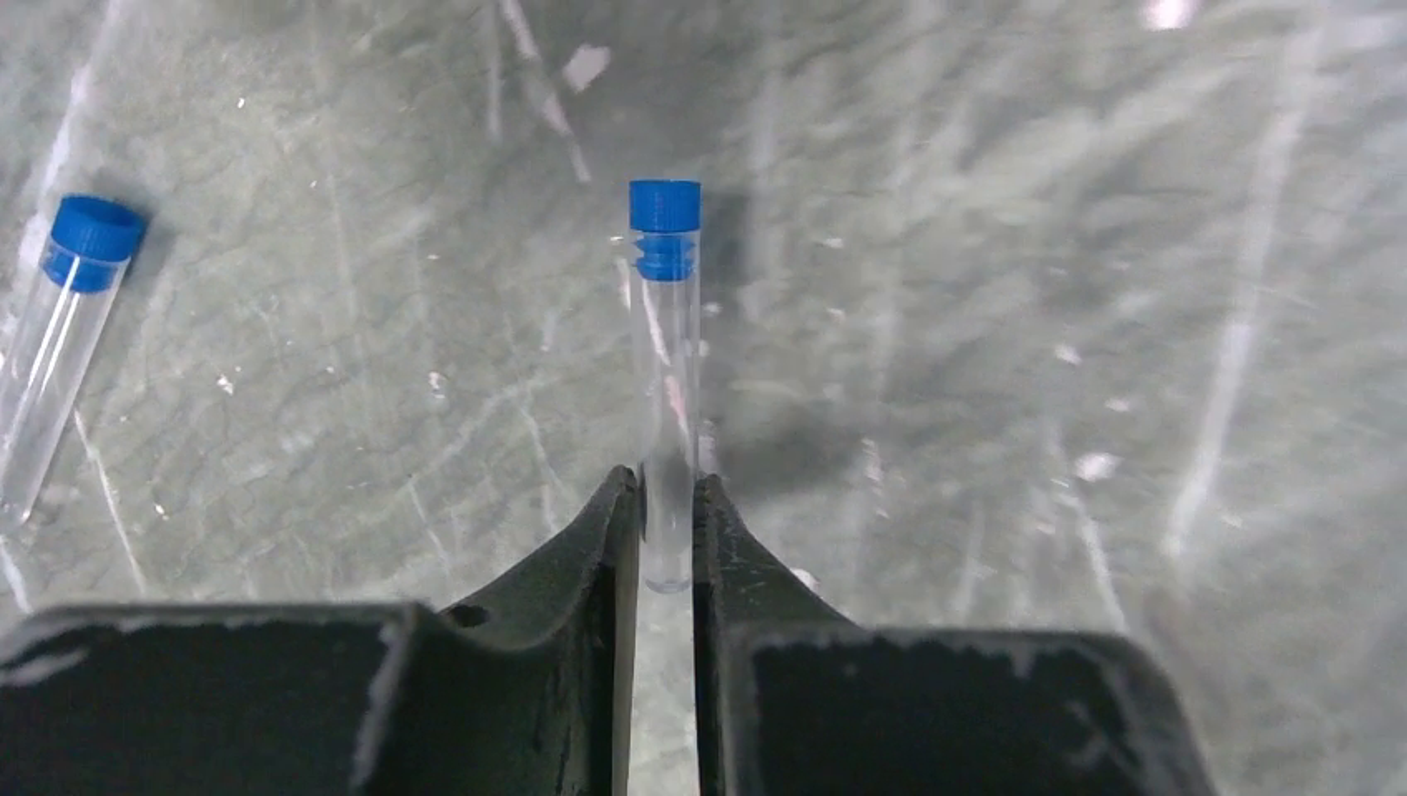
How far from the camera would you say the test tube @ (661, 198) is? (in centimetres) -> 12.3 centimetres
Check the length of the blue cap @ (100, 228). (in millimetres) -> 19 millimetres
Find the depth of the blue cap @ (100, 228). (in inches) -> 5.4 inches
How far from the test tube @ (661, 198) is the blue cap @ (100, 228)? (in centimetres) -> 11.0 centimetres
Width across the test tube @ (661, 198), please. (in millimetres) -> 13 millimetres
